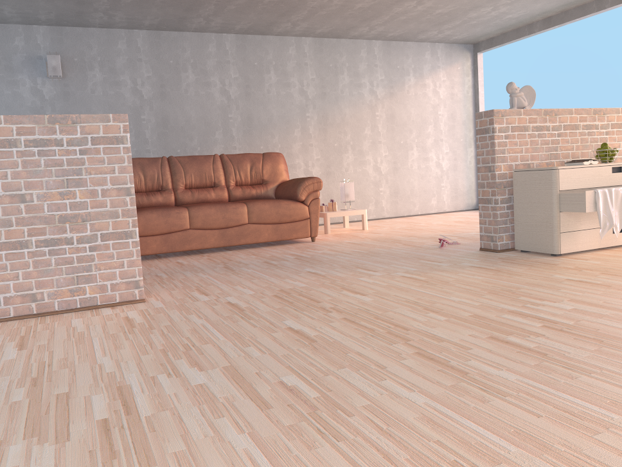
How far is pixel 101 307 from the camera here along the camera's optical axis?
315cm

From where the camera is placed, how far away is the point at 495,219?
425 cm

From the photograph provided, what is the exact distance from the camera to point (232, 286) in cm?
356

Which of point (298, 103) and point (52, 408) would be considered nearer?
point (52, 408)

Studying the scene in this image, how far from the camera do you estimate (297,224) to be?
5.66 metres

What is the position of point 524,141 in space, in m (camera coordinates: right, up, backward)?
(1.60, 0.69, -4.29)

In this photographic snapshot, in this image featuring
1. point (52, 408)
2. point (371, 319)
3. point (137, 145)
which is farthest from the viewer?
point (137, 145)

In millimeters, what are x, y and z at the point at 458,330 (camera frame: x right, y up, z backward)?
(587, -387, -2266)

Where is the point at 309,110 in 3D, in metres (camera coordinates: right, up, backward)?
(-0.02, 1.62, -7.51)

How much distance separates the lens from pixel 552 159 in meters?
4.41

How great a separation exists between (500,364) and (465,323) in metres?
0.51

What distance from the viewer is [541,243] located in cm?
400

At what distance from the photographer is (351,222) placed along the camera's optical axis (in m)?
7.80

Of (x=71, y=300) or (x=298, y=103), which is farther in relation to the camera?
(x=298, y=103)

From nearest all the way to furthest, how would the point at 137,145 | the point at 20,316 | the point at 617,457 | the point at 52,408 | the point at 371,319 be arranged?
the point at 617,457
the point at 52,408
the point at 371,319
the point at 20,316
the point at 137,145

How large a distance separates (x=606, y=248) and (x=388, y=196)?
414 cm

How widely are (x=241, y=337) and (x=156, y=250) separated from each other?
9.76 ft

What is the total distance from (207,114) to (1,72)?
2.24 metres

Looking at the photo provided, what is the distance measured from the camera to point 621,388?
1597mm

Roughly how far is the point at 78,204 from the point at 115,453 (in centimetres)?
197

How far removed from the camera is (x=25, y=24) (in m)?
6.13

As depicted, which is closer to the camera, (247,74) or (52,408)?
(52,408)

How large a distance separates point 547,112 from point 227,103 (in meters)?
3.98
